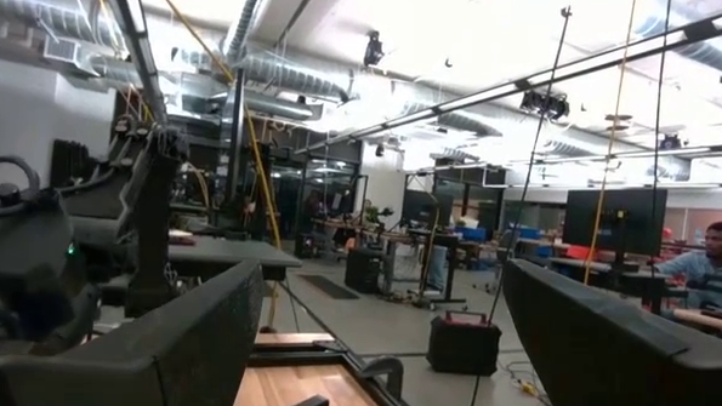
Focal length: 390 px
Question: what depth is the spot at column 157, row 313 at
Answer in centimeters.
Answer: 7.1 centimeters

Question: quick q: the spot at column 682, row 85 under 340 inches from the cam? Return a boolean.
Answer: true

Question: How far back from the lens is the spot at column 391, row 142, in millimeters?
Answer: 5029 millimeters

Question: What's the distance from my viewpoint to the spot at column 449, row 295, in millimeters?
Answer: 4229 millimeters

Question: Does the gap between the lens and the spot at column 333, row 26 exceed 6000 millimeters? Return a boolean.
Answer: false

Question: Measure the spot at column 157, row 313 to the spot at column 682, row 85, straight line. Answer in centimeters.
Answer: 509.9 centimeters

